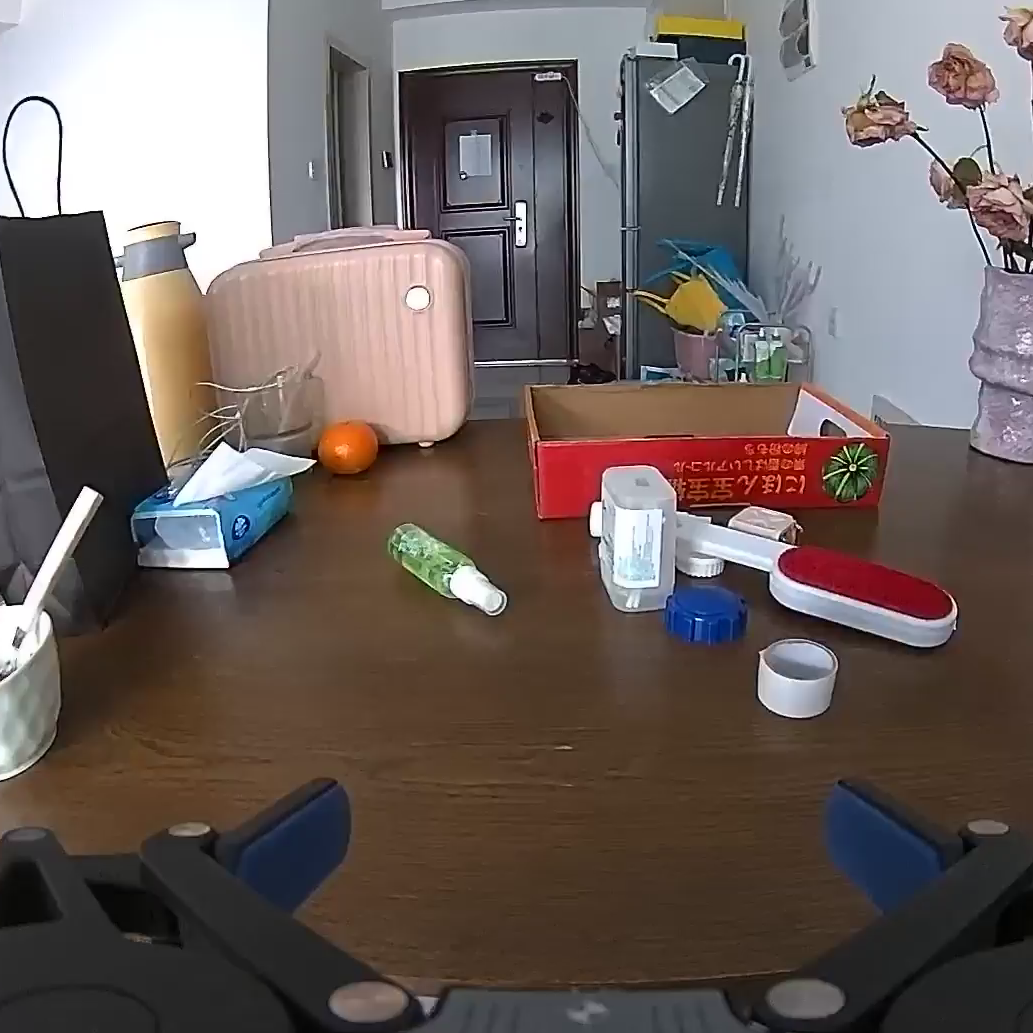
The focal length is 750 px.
> For the white bottle seen at (635, 495), is its width over 11 centimetres?
no
> Which one is farther, camera-wise: the white tape roll seen at (796, 676) or the tissue pack?
the tissue pack
> Which object, the white bottle seen at (635, 495) or the red cardboard box, has more distance to the camera?
the red cardboard box
> Determine the length of the white bottle seen at (635, 495). Use centimetres. A rough figure will do.
10 centimetres
> distance camera the flower vase
Use centimetres. A rough figure will do.
75 centimetres
> how far between the red cardboard box seen at (774, 446) and the white tape roll seen at (796, 676)
Use centimetres. A rough figure will do.
28 centimetres
